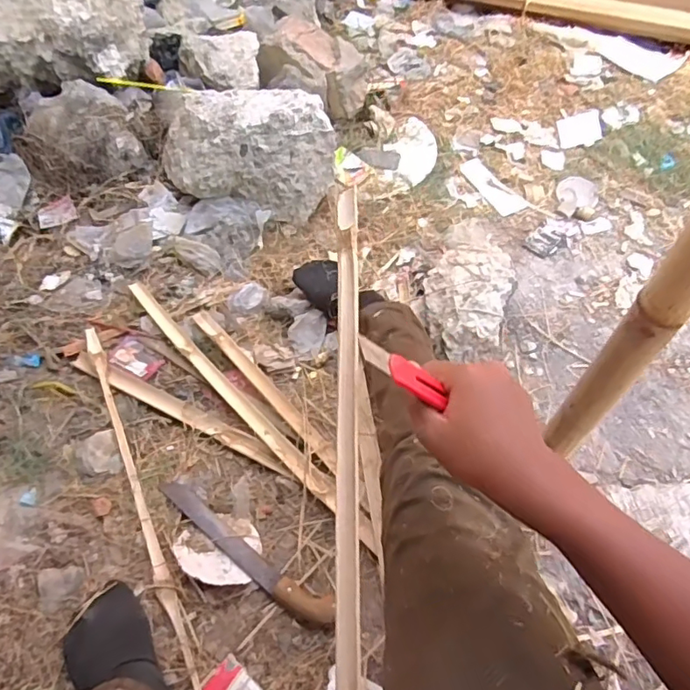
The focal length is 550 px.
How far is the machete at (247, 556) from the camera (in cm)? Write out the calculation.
Endpoints: (161, 490), (334, 623)
Physical size ≈ 30.6 cm
Apparent size = √((334 - 161)² + (623 - 490)²) = 218 px
Depth = focal length × physical size / apparent size = 550 × 30.6 / 218 = 77.2 cm
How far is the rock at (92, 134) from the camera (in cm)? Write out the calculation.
Endpoints: (25, 162), (131, 114)
Physical size ≈ 25.1 cm
Apparent size = √((131 - 25)² + (162 - 114)²) = 116 px
Depth = focal length × physical size / apparent size = 550 × 25.1 / 116 = 119.0 cm
